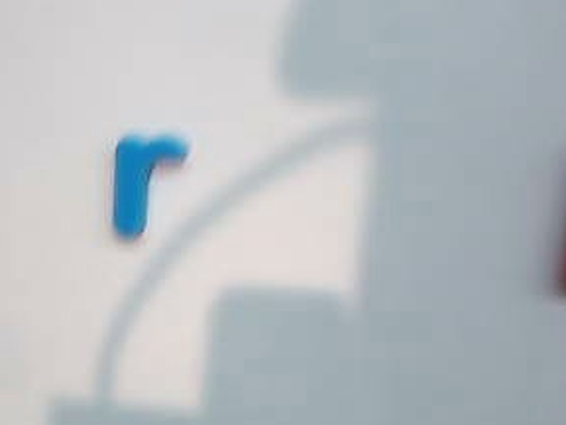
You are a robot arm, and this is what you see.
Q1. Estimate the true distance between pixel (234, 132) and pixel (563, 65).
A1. 6.8 centimetres

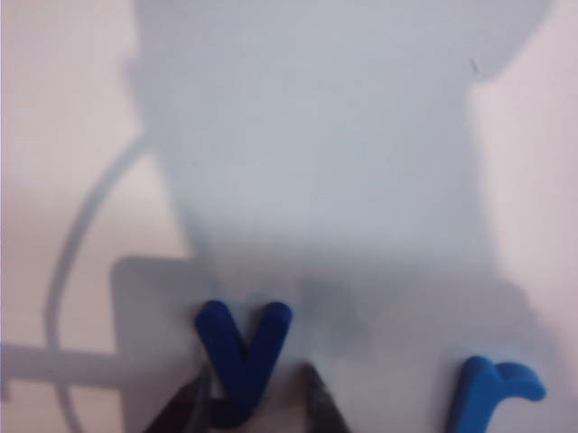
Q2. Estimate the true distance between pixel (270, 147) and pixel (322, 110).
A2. 1.4 centimetres

